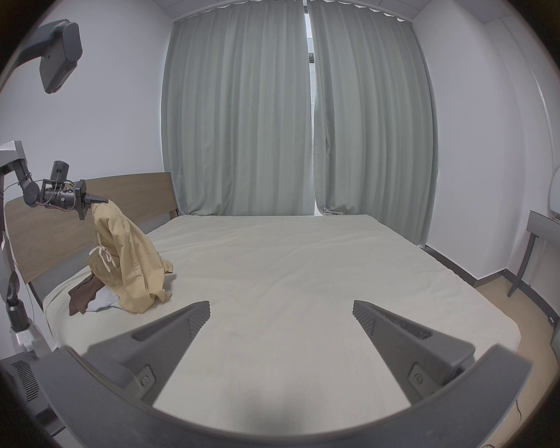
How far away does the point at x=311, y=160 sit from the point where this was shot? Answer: 1.32 metres
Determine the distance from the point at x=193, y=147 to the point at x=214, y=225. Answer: 0.84 metres
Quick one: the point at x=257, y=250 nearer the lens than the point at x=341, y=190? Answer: Yes
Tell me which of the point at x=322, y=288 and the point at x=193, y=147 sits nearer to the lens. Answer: The point at x=322, y=288
